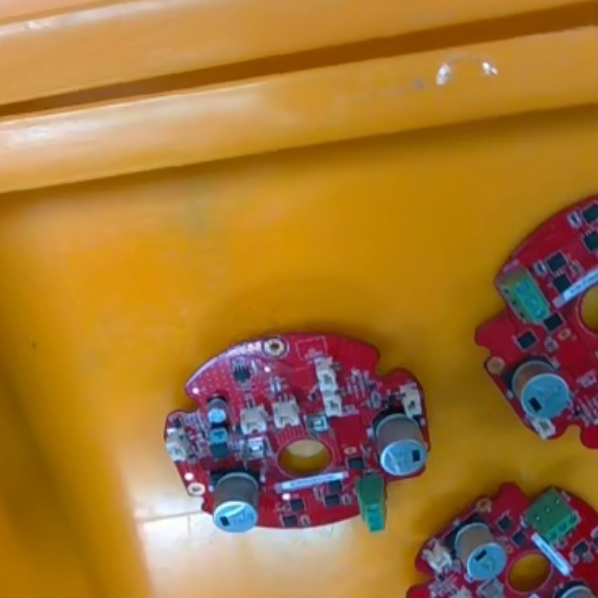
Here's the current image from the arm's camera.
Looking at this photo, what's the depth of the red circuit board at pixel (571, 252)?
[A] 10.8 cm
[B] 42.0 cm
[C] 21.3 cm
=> C
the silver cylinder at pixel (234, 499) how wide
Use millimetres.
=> 15 mm.
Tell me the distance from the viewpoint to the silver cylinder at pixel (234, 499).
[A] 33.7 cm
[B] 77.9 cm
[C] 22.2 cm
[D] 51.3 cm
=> C
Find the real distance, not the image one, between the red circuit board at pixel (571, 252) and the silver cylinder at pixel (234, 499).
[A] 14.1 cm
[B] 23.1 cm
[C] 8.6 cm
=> A
